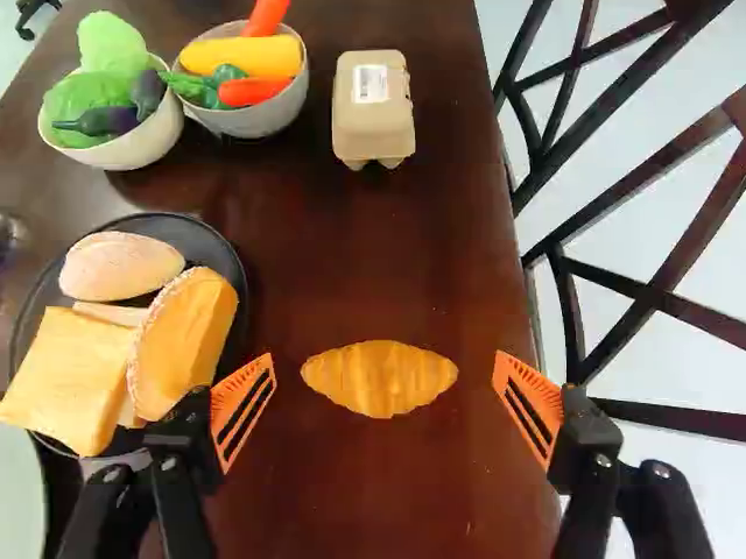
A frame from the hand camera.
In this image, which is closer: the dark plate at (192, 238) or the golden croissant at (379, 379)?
The golden croissant
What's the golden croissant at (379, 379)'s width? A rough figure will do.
6 centimeters
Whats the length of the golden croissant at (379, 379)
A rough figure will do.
12 centimeters
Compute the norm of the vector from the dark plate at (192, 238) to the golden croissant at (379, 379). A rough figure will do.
27 centimeters
